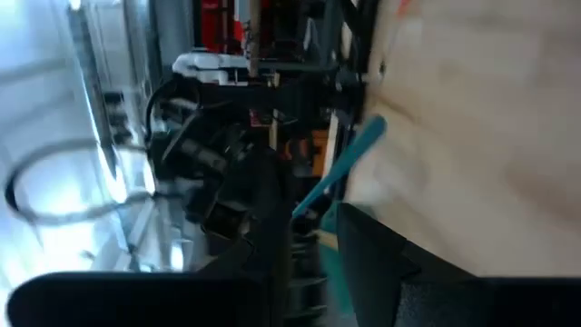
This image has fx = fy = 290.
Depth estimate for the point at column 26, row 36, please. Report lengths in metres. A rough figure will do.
Approximately 2.75 metres.

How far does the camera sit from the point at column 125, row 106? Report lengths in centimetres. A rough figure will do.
Maybe 389 centimetres.

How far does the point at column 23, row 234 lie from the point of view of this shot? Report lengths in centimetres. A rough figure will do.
Looks like 289 centimetres.

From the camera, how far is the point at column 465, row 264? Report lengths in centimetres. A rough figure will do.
It's about 35 centimetres away.

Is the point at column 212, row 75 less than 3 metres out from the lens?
yes

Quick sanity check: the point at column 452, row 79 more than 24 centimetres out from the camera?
yes

